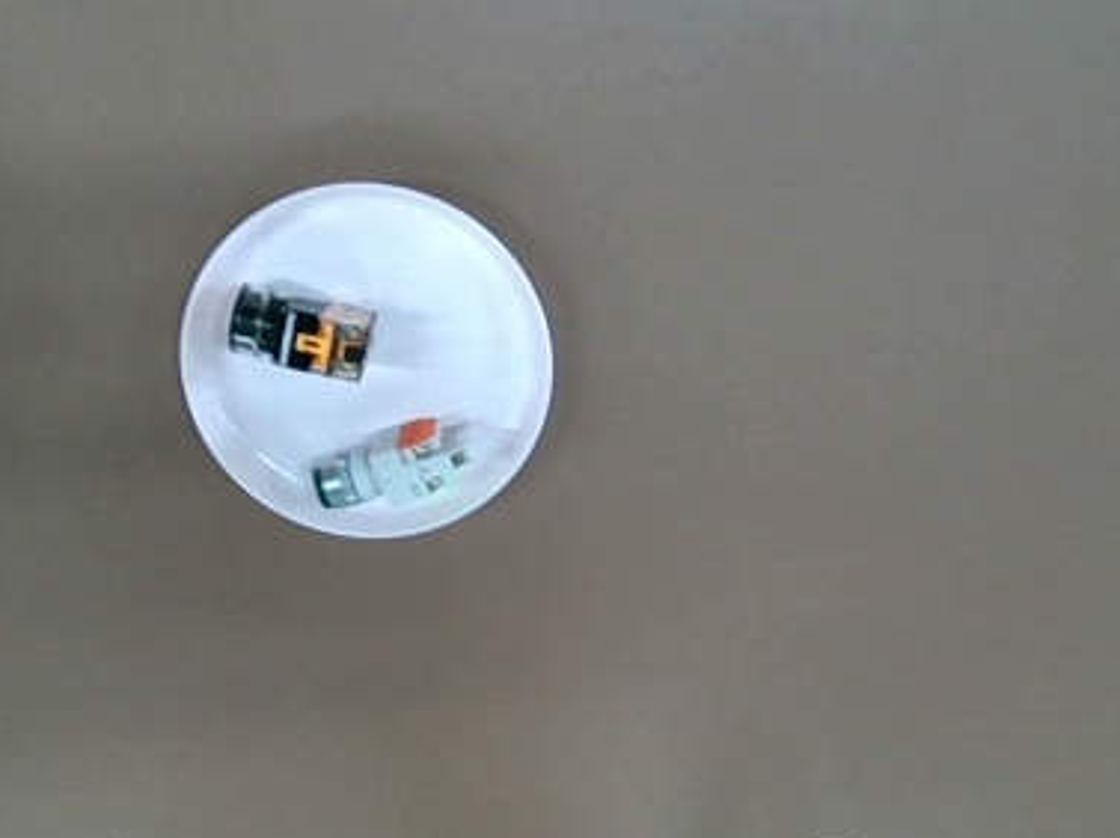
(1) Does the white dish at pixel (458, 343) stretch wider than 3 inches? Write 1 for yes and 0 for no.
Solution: 1
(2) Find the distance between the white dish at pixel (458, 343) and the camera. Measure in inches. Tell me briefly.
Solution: Close to 22.9 inches.
